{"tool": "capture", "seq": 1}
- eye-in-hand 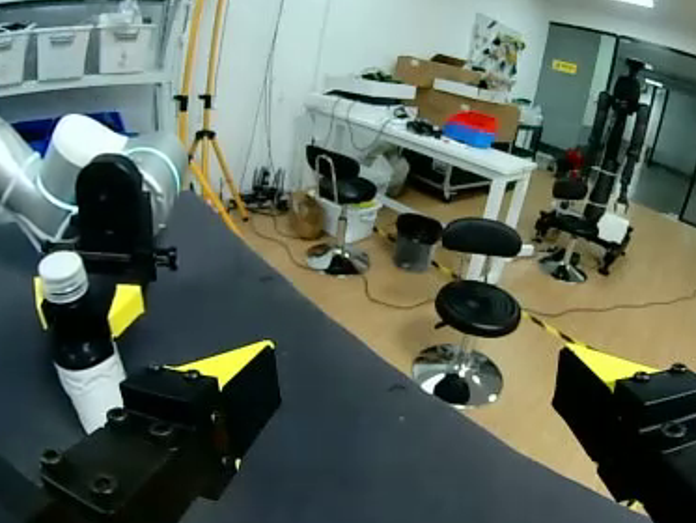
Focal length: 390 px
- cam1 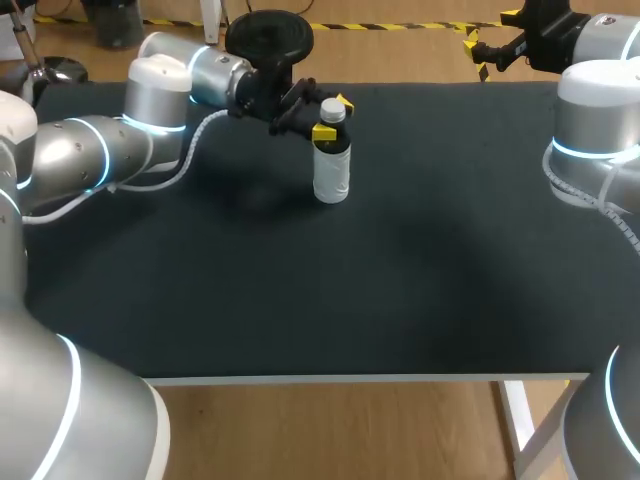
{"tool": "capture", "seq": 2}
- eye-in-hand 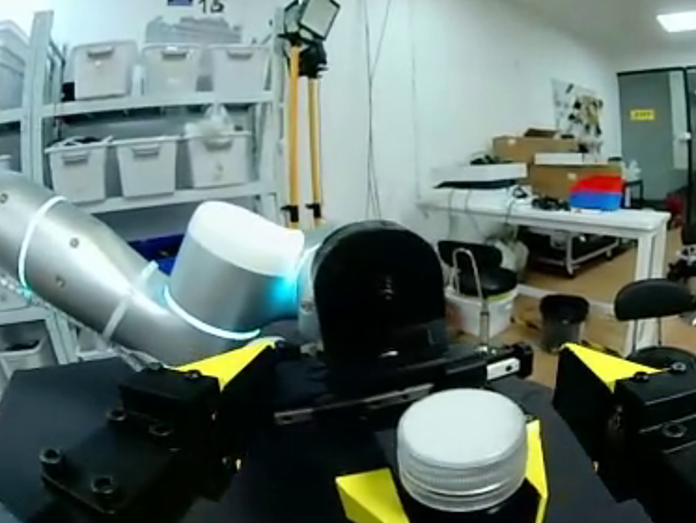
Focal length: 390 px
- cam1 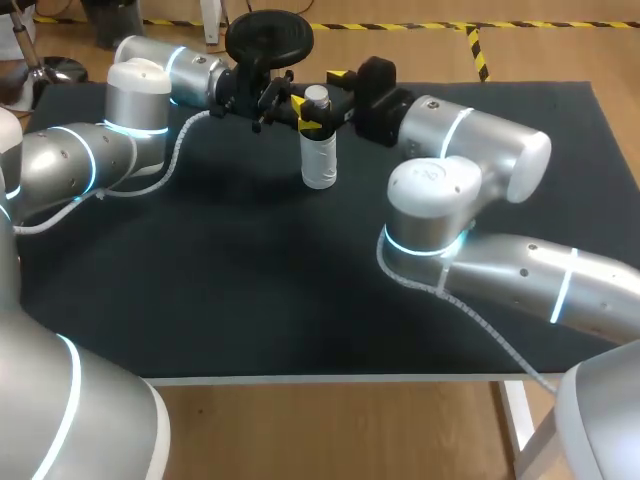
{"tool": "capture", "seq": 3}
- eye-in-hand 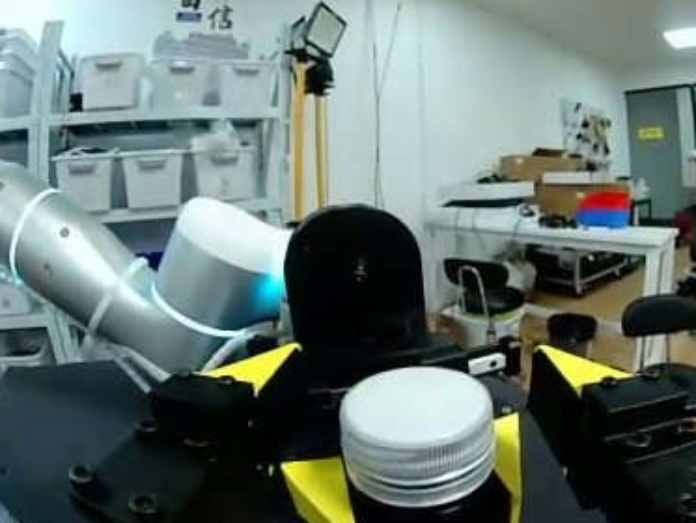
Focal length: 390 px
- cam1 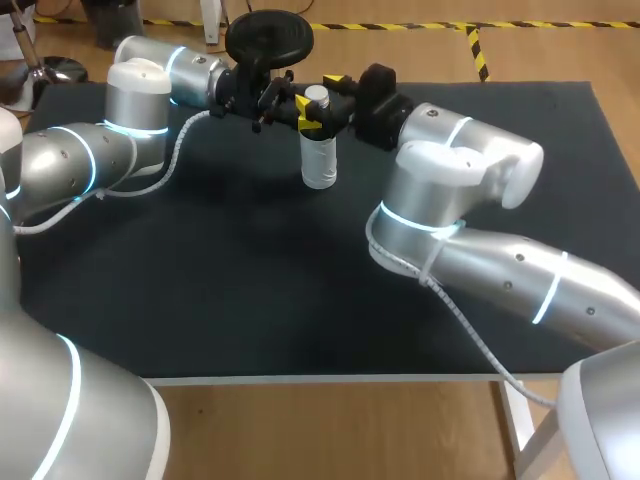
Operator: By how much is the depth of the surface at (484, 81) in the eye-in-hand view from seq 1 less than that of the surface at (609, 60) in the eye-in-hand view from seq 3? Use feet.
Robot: 1.8
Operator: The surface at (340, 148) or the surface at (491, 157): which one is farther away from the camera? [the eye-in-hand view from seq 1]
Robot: surface at (340, 148)
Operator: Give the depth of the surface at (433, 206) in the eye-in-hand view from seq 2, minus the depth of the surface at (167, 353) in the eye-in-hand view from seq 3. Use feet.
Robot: 6.3
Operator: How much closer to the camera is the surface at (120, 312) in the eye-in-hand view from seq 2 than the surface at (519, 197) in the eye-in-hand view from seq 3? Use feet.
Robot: 5.6
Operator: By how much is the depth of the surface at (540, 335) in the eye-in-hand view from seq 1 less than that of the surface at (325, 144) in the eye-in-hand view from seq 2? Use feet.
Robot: 1.8
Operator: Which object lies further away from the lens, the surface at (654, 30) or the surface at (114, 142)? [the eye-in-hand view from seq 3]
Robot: surface at (654, 30)
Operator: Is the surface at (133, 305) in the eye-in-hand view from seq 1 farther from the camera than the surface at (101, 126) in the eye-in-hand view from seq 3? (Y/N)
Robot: N
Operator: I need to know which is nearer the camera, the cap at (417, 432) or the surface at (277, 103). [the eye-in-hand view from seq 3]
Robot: cap at (417, 432)
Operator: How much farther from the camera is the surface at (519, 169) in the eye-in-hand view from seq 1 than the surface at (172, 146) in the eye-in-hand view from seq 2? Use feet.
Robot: 0.7
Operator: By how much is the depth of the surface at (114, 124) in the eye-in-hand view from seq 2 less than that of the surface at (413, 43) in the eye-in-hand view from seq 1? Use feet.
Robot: 4.2
